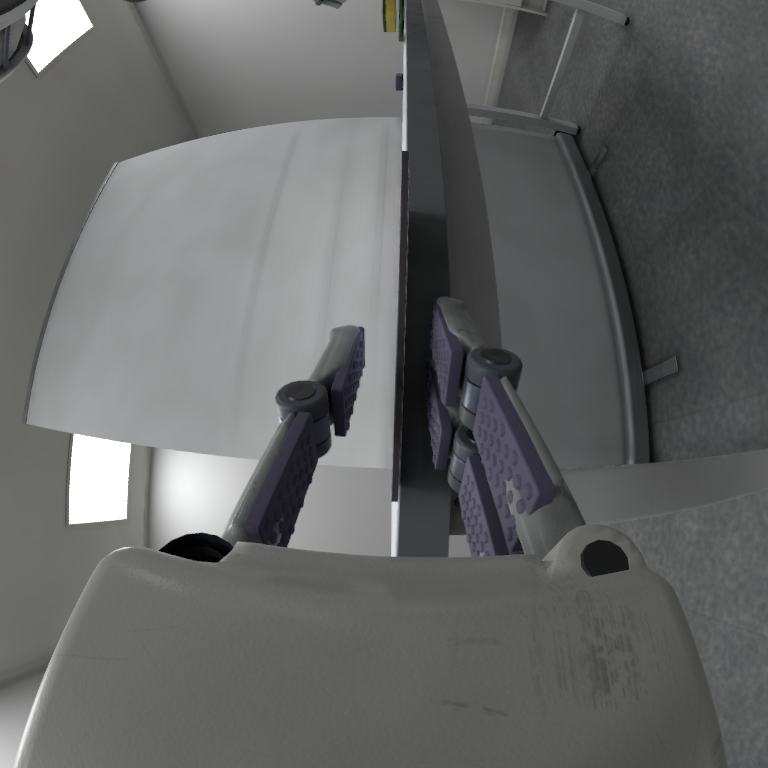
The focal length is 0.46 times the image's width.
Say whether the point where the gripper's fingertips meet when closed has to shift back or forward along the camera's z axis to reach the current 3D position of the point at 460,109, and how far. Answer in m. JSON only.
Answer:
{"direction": "forward", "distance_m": 0.171}

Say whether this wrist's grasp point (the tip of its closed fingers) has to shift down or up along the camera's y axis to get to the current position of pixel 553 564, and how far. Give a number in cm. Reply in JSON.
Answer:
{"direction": "down", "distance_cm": 3.0}

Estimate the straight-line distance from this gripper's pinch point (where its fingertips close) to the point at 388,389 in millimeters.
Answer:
766

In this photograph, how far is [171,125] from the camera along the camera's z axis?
197.5 centimetres

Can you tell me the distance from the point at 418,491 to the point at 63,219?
2.311 m

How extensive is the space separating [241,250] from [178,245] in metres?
0.273

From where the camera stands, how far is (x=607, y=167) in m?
0.943

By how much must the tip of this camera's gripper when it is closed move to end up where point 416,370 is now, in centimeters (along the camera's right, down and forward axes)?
(1.2, -0.1, 4.2)

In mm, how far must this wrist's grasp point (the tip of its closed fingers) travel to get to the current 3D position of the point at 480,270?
157

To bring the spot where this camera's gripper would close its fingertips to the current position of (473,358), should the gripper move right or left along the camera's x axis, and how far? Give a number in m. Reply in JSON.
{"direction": "right", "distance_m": 0.018}

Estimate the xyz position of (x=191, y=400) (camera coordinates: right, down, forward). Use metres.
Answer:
(-0.541, 0.046, 0.900)

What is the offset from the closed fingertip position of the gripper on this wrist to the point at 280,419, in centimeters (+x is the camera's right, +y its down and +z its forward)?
(-3.3, 1.6, -3.4)

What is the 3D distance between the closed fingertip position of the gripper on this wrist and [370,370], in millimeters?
780

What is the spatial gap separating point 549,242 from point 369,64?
2.161 m

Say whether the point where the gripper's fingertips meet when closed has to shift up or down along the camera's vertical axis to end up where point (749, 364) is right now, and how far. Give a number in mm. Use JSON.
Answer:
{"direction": "up", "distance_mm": 35}

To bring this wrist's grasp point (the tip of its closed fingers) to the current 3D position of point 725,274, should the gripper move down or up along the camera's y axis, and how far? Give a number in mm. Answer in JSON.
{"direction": "up", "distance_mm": 244}

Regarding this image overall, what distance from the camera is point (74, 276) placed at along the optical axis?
104.0cm

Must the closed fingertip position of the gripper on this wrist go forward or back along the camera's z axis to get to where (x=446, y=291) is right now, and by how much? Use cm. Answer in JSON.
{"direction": "forward", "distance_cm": 5.3}

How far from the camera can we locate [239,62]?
5.676ft

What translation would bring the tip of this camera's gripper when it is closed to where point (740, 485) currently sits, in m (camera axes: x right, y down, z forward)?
(0.307, 0.094, 0.059)
